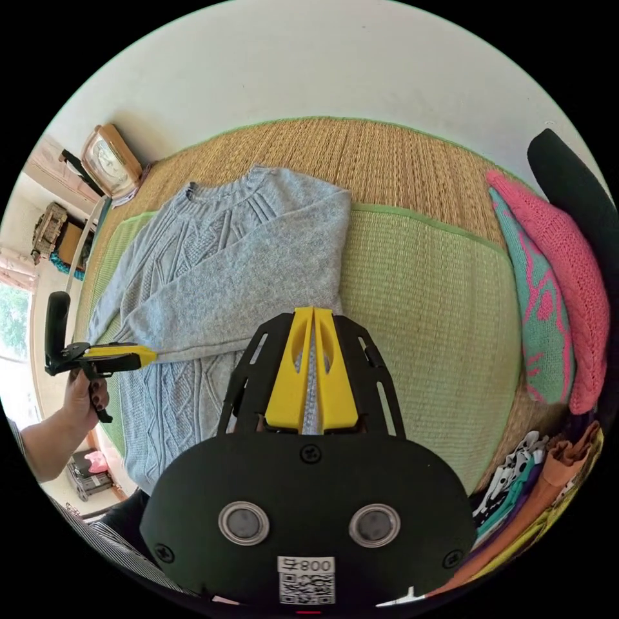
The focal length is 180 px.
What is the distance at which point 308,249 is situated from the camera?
8.09 inches

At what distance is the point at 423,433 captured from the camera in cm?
16.3

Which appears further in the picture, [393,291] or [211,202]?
[211,202]

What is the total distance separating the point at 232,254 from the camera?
22.3 centimetres

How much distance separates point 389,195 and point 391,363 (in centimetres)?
22.5

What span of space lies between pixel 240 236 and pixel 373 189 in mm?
200

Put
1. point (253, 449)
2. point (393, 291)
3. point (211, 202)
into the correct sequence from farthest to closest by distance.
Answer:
point (211, 202) → point (393, 291) → point (253, 449)

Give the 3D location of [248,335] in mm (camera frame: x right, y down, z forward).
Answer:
(-75, 24, 206)

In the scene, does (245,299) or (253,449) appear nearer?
(253,449)

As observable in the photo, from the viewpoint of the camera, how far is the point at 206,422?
0.666ft

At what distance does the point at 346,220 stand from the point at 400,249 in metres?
0.075

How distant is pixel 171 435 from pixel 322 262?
0.364 meters

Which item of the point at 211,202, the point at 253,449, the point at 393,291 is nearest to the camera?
the point at 253,449

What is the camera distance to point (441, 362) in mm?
173

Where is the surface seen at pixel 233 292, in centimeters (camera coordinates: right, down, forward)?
(-9.8, -2.9, 21.5)

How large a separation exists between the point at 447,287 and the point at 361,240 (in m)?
0.123

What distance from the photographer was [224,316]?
21.2 centimetres

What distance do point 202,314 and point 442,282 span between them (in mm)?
314

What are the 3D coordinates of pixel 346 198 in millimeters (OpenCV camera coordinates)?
(46, -153, 207)

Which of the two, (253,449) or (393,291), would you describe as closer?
(253,449)

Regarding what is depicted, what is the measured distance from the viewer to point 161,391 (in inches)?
8.87

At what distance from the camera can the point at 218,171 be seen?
0.271 metres

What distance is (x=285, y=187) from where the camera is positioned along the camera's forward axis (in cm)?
22.5
